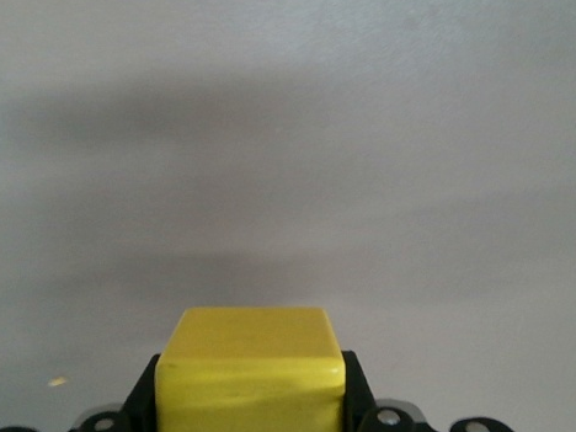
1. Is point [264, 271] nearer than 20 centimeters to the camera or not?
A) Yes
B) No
B) No
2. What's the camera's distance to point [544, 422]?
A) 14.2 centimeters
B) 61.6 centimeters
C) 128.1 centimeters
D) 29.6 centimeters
D) 29.6 centimeters
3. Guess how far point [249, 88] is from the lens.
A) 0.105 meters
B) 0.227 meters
B) 0.227 meters
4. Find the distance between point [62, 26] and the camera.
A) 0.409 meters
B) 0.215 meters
B) 0.215 meters
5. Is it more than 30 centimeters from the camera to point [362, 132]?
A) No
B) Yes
A) No
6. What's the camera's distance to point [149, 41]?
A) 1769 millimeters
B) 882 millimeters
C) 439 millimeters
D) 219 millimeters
D) 219 millimeters
